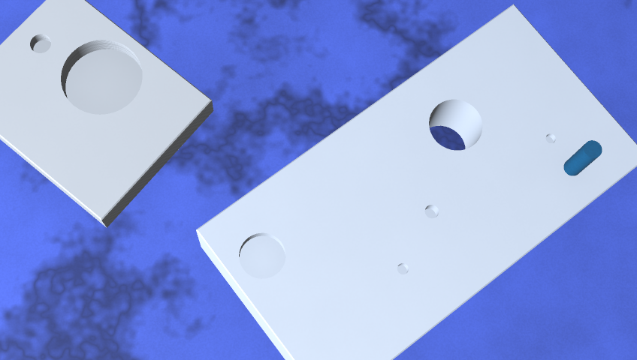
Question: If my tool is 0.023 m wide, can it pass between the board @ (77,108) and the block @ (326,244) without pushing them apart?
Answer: Yes

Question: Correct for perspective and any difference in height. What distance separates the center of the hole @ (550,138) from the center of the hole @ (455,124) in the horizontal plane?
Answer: 0.039 m

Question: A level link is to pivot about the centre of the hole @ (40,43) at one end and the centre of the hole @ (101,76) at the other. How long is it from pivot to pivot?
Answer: 0.031 m

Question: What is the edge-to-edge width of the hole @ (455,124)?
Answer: 0.022 m

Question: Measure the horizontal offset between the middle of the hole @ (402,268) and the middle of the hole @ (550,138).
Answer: 0.083 m

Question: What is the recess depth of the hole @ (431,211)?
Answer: 0.007 m

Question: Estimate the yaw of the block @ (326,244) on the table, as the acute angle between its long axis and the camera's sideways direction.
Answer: 38 degrees

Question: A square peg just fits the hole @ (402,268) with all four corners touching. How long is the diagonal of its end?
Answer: 0.004 m

